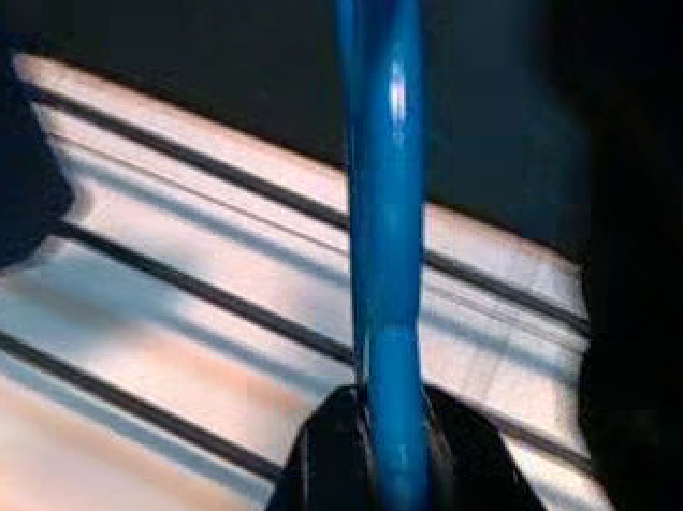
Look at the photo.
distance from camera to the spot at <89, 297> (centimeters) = 77
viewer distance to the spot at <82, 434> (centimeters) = 72
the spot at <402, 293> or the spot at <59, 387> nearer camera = spot at <402, 293>
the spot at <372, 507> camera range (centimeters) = 8
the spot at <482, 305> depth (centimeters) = 79
